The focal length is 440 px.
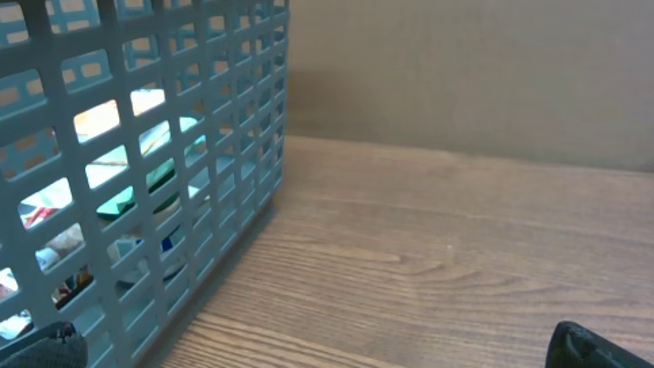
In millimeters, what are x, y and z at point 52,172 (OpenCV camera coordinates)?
(-115, -5, 178)

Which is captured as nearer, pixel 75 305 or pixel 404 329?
pixel 75 305

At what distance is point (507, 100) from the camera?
0.573 meters

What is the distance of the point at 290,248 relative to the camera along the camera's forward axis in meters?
0.419

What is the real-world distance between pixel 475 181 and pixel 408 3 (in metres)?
0.240

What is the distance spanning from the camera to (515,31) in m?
0.537

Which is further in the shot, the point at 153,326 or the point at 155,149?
the point at 153,326

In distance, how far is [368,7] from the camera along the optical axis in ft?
1.906

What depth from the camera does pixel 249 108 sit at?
14.31 inches

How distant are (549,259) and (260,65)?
0.303 m

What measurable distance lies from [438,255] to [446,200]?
0.344ft

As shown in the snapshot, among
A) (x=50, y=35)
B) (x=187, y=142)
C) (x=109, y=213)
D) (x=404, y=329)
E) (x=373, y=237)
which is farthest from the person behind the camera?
(x=373, y=237)

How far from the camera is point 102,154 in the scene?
0.203 meters

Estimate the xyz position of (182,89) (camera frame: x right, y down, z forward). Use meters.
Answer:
(-0.099, -0.064, 0.297)

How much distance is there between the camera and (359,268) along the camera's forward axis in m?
0.390

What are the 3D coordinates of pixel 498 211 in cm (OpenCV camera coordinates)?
(18.2, 2.9, 47.2)

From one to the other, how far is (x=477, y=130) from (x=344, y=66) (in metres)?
0.203

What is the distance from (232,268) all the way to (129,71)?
226 mm

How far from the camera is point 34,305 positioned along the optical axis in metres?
0.181

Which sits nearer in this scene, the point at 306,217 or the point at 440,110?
the point at 306,217

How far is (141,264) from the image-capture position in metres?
0.270

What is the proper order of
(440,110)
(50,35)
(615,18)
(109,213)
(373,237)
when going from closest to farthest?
(50,35) < (109,213) < (373,237) < (615,18) < (440,110)

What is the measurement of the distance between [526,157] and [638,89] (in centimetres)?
14.2
